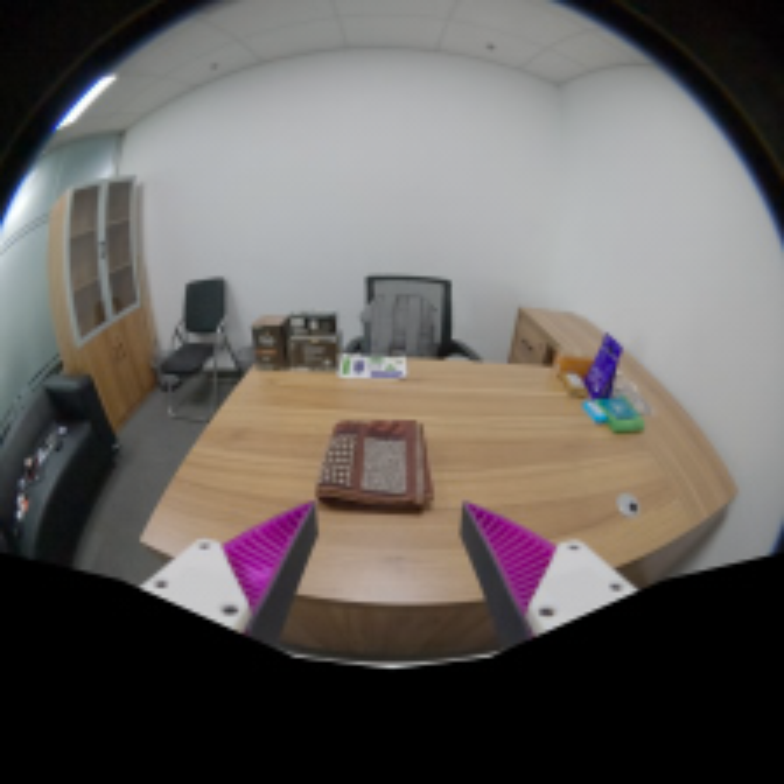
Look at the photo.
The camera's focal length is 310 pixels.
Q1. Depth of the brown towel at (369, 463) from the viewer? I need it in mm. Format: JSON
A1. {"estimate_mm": 518}

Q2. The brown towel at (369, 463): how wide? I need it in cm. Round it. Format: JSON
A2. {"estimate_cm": 17}

